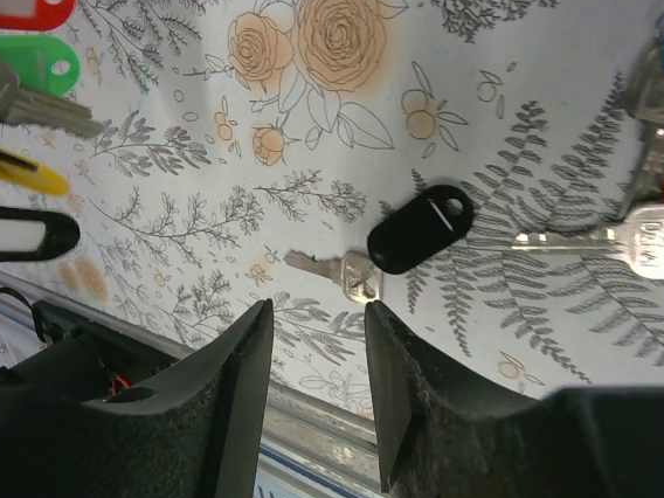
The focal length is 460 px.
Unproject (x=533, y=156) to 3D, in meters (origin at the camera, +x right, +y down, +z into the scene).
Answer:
(0.063, -0.029, 0.144)

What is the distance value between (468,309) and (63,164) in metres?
0.283

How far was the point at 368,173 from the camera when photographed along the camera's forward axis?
0.588 feet

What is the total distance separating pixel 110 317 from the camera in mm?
366

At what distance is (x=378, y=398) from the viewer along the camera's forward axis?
0.121 meters

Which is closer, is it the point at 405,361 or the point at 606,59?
the point at 405,361

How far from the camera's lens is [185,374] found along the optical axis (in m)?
0.087

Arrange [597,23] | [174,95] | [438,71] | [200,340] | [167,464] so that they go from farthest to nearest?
1. [200,340]
2. [174,95]
3. [438,71]
4. [597,23]
5. [167,464]

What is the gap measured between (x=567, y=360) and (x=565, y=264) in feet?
0.124

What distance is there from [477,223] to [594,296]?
4.4 cm

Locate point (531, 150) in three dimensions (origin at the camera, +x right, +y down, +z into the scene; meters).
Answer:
(0.062, -0.031, 0.144)

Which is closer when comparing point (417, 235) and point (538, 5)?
point (538, 5)

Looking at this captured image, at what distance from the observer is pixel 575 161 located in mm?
138

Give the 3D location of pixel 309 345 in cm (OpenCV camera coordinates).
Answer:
(-1.2, 5.1, 24.0)

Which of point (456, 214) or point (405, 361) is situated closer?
point (405, 361)

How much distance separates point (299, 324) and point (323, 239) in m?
0.055

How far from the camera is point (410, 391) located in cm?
8.0

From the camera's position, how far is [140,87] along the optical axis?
23.4cm

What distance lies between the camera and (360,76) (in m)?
0.165

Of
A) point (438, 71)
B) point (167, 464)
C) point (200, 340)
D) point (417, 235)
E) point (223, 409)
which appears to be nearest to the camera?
point (167, 464)

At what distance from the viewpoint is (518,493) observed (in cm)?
4.4

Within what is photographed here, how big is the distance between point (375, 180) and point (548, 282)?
7.2cm

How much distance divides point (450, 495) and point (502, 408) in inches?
0.54
